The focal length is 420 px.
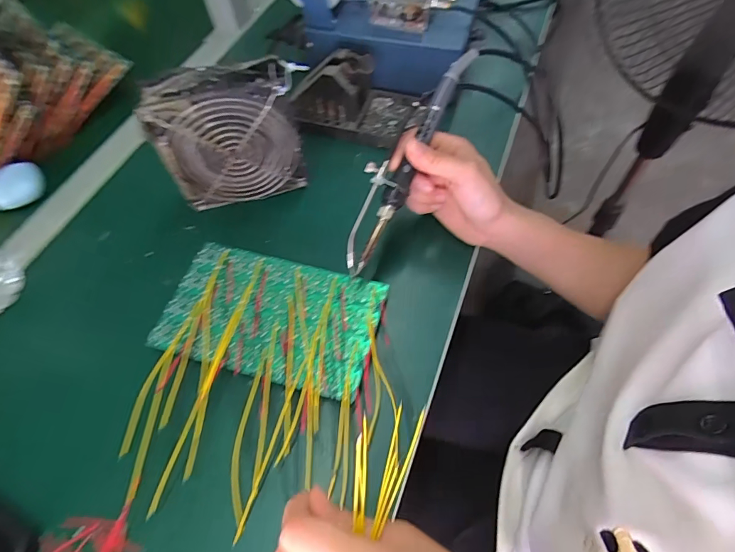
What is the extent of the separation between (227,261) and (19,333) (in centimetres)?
20.4

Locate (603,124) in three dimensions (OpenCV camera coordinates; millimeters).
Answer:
(806, -515, 1416)

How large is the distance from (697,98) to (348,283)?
56.6cm

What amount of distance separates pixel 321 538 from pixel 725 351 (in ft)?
0.74

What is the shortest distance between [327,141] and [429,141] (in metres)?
0.17

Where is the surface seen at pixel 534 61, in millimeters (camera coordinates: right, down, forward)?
(221, -283, 548)

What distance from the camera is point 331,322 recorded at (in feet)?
1.11

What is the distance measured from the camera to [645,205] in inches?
52.44

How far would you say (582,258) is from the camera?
38.6 cm

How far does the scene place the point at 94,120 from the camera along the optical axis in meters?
0.52

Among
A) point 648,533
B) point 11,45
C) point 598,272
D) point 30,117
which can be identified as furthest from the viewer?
point 11,45

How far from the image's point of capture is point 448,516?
403 millimetres

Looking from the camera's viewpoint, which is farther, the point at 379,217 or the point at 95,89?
the point at 95,89

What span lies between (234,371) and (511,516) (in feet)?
0.95

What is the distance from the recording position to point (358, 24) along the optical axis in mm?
477

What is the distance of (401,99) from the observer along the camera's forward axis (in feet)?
1.58

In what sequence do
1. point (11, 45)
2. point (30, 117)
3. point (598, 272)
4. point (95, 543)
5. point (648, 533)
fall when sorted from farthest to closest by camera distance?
point (11, 45) → point (30, 117) → point (598, 272) → point (95, 543) → point (648, 533)

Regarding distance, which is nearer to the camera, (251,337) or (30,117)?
(251,337)

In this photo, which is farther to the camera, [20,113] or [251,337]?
[20,113]

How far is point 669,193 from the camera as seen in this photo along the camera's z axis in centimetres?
131.4

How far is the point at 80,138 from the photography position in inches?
20.23

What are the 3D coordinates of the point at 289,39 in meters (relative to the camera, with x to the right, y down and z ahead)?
(-0.092, -0.278, 0.488)

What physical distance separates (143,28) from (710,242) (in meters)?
1.06
